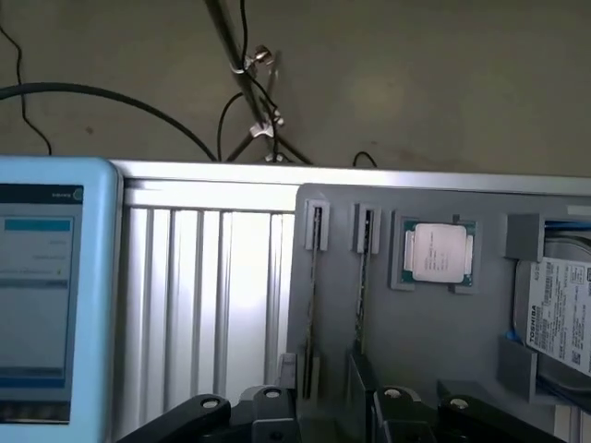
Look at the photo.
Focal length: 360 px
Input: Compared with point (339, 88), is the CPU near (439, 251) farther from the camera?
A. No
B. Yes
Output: A
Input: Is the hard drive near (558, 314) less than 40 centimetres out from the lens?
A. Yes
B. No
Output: A
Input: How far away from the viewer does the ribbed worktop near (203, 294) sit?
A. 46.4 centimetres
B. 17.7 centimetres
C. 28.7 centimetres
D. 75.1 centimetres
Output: C
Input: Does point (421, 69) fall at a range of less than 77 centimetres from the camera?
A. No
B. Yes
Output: A
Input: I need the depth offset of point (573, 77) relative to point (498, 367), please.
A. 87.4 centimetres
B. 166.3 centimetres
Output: A
